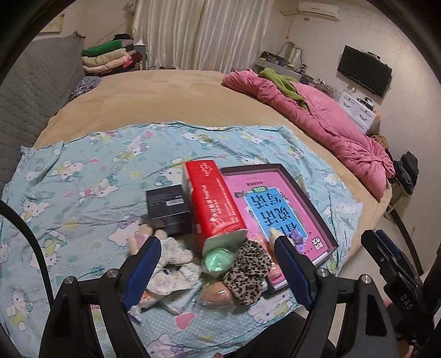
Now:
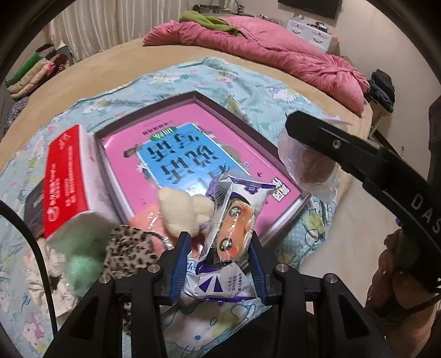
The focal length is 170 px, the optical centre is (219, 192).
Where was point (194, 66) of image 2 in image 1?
[271, 132]
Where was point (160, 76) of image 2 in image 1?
[248, 133]
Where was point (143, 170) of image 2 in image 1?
[249, 211]
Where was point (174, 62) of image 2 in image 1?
[255, 120]
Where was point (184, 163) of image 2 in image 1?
[273, 215]
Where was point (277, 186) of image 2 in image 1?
[317, 242]
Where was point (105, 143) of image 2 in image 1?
hidden
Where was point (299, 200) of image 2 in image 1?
[326, 252]
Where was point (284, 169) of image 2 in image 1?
[323, 233]
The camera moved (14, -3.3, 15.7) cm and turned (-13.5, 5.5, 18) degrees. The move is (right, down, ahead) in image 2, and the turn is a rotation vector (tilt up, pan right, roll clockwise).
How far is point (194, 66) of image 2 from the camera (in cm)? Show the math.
Match in image 1: (271, 132)
Lens distortion: too large to triangulate
Estimated depth: about 46.8 cm
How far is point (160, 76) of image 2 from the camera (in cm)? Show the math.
Match in image 1: (248, 133)
Lens distortion: too large to triangulate
Estimated depth: about 41.4 cm
